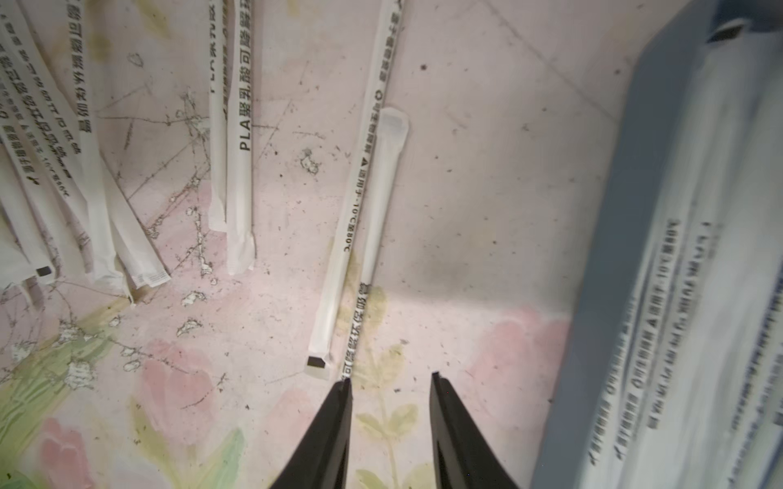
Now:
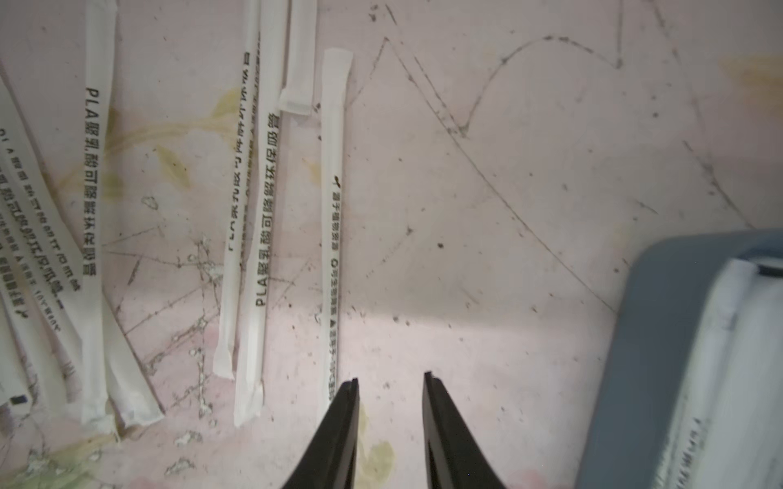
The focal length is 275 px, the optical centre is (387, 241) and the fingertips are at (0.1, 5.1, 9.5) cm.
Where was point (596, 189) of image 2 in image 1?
out of view
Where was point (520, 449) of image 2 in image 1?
[513, 284]
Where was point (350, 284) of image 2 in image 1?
[333, 122]
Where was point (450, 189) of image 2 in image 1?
[432, 0]
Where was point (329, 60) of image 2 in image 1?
out of view
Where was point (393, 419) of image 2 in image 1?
[384, 262]
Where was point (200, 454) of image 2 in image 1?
[205, 313]
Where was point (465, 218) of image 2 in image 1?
[448, 32]
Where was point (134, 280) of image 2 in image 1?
[129, 144]
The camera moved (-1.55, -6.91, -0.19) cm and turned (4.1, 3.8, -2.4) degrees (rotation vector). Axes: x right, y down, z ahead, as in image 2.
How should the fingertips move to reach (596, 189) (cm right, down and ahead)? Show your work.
In image 1: out of view, so can't triangulate
Estimated depth ≈ 13.1 cm
Right of the camera ≈ 10.0 cm
Down from the camera ≈ -2.3 cm
Offset = (right, down, depth) - fingertips = (10.0, -2.3, 13.1) - (0.1, 5.1, 9.5) = (9.9, -7.4, 3.6) cm
Between the fingers? no
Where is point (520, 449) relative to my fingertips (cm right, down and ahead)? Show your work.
In image 1: (513, 284)
Lens distortion: small
With the camera's turn undone = (513, 284) rotated by (-4.1, -3.8, 2.4) degrees = (491, 308)
Parallax in y = 308 - 449 = -141 px
Pixels from centre = 308 - 241 = 67 px
Depth = (focal length * move down - pixels from centre * move ahead) / parallax = (275 * (-6.91) - 67 * (-0.19)) / (-141) = (-1900.25 - (-12.73)) / (-141) = -1887.52 / (-141) = 13.4 cm
Right of the camera ≈ 6.5 cm
Down from the camera ≈ 9.5 cm
Offset = (right, down, depth) - fingertips = (6.5, 9.5, 13.4) - (0.1, 5.1, 9.5) = (6.4, 4.4, 3.9) cm
Between the fingers? no
